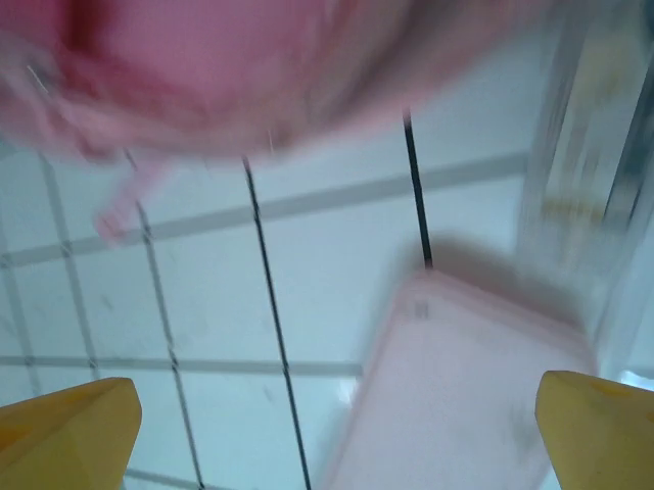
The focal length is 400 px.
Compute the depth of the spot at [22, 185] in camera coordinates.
The scene depth at the spot at [22, 185] is 14.0 inches.
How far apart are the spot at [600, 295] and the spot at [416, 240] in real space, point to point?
Measured in 3D, the distance from the spot at [600, 295] to the spot at [416, 240] is 3.3 inches.
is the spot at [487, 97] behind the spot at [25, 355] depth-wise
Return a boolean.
false
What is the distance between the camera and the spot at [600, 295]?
The distance from the camera to the spot at [600, 295] is 6.9 inches.
